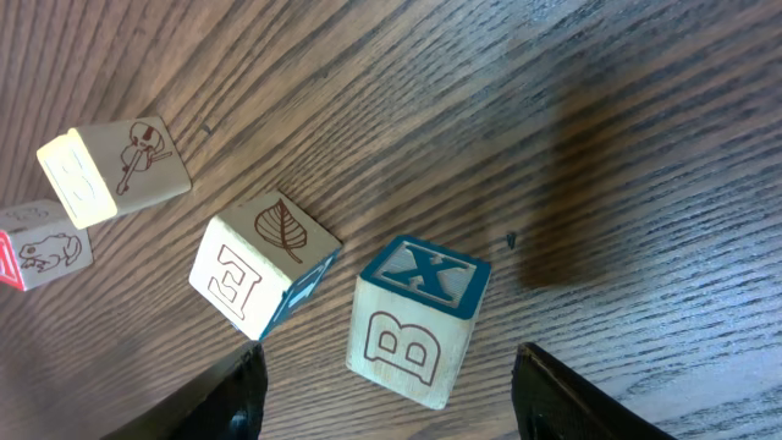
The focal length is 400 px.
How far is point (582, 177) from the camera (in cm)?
9.7
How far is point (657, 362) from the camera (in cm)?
10.4
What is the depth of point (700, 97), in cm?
8.2
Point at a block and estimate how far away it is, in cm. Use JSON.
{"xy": [422, 282], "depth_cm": 10.0}
